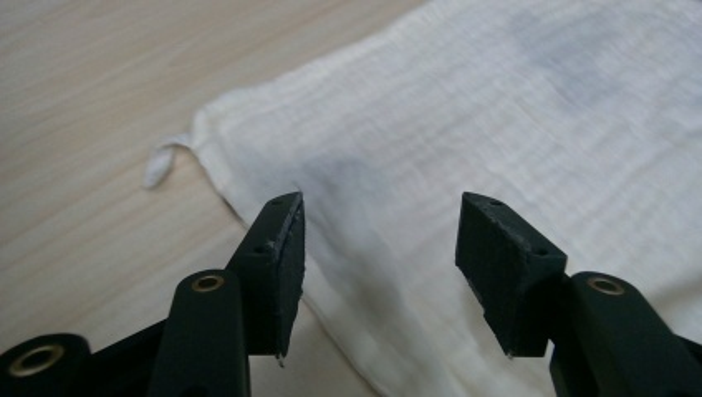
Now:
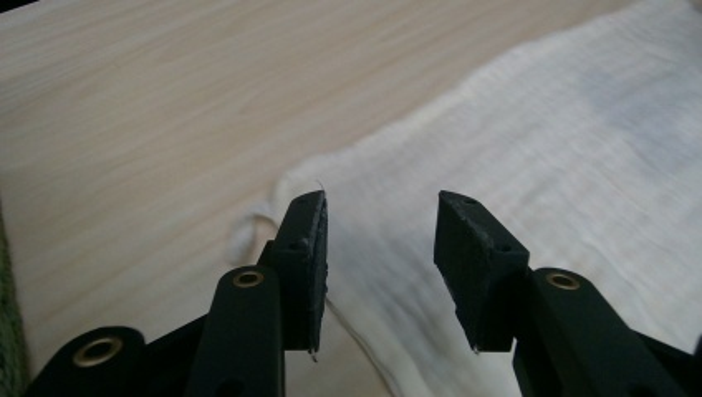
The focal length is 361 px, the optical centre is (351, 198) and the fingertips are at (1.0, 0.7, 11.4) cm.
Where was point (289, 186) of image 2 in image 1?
[207, 117]
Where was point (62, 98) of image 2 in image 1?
out of view
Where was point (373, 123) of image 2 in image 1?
[294, 59]
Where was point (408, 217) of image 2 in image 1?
[322, 142]
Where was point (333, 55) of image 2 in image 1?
out of view
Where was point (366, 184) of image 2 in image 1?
[284, 114]
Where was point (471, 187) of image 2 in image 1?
[386, 118]
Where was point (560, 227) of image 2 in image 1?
[470, 156]
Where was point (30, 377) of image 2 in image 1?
out of view
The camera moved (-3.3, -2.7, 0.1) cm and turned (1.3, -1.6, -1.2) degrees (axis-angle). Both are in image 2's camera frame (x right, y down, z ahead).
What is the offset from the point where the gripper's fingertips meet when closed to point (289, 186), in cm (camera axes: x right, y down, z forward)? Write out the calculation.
In image 1: (207, 117)
Lens distortion: small
With the camera's turn undone = (207, 117) rotated by (-1.3, 1.6, 1.2) degrees = (221, 124)
Disparity in x = 221 - 289 = -68 px
Pixels from centre = 221 - 351 = -130 px
Depth = (focal length * move right - pixels from centre * move ahead) / disparity = (361 * (-3.3) - (-130) * 0.1) / (-68) = (-1191.3 - (-13)) / (-68) = -1178.3 / (-68) = 17.3 cm
Right of the camera = (x - centre x) * depth / focal length = (289 - 351) * 17.3 / 361 = -3.0 cm
Down from the camera = (y - centre y) * depth / focal length = (186 - 198) * 17.3 / 361 = -0.6 cm
From the fingertips = (right, down, depth) - fingertips = (-3.0, -0.6, 17.3) - (1.0, 0.7, 11.4) = (-4.0, -1.3, 5.9) cm
If I closed now, would that point be between the fingertips? no
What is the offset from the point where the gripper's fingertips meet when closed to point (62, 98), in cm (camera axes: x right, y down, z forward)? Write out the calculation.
In image 1: out of view, so can't triangulate
Depth by eye ≈ 20.6 cm
Right of the camera ≈ -16.7 cm
Down from the camera ≈ -5.8 cm
From the fingertips = (right, down, depth) - fingertips = (-16.7, -5.8, 20.6) - (1.0, 0.7, 11.4) = (-17.7, -6.5, 9.2) cm
If I closed now, would that point be between the fingertips? no
